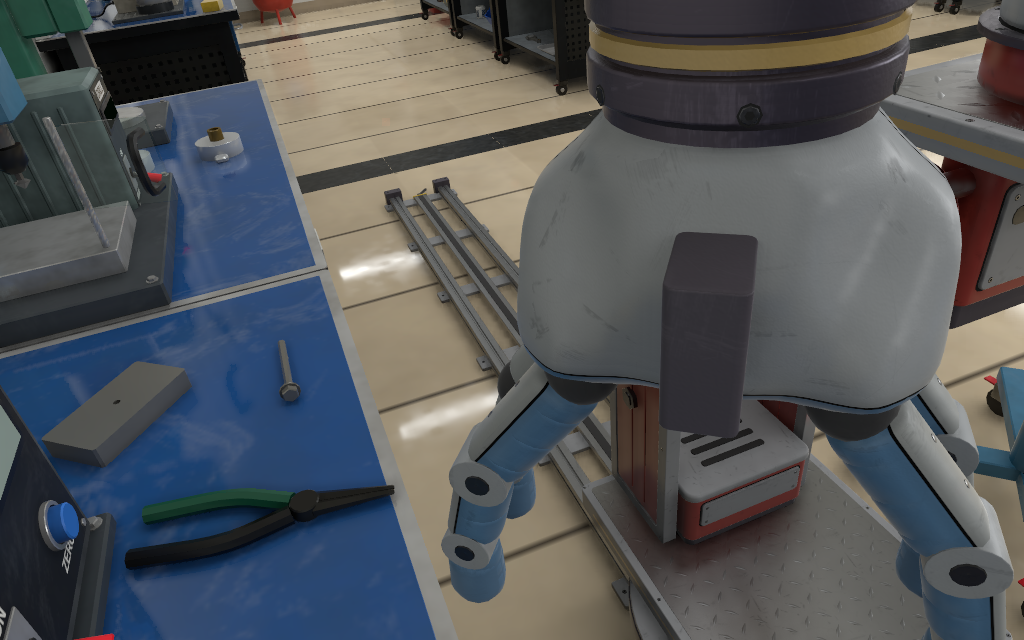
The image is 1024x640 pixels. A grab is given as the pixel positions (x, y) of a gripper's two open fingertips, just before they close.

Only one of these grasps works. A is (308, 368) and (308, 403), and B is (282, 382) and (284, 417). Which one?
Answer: B

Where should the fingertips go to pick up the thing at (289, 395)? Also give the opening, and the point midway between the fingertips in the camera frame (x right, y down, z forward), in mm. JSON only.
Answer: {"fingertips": [[257, 412], [324, 382]], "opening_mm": 62, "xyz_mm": [-197, 69, 624]}

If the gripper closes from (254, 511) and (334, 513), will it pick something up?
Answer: No

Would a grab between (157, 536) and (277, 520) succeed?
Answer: No

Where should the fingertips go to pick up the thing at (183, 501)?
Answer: [[234, 568], [266, 485]]

